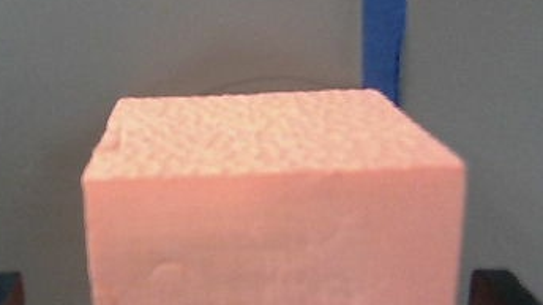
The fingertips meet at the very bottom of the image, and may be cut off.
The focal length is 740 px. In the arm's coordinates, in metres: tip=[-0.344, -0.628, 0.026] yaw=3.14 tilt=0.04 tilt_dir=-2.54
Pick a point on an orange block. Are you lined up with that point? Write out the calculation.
Orange block: at (273, 289)
Where the gripper would land: (244, 292)
Offset right in the picture ≈ 0.001 m
Offset up in the picture ≈ 0.018 m
Picture right, in the arm's axes = (cos(yaw), sin(yaw)) = (cos(3.14), sin(3.14)) = (-1.000, 0.002)
Picture up, in the arm's axes = (-sin(yaw), cos(yaw)) = (-0.002, -1.000)
Move = offset right × picture right + offset up × picture up = 0.001 × (-1.000, 0.002) + 0.018 × (-0.002, -1.000) = (-0.001, -0.018) m
Goal = tip + move = (-0.344, -0.628) + (-0.001, -0.018) = (-0.345, -0.646) m
Distance to move = √((-0.001)² + (-0.018)²) = 0.018 m
Lined up (within 0.02 m)? 0.018 < 0.02, so yes
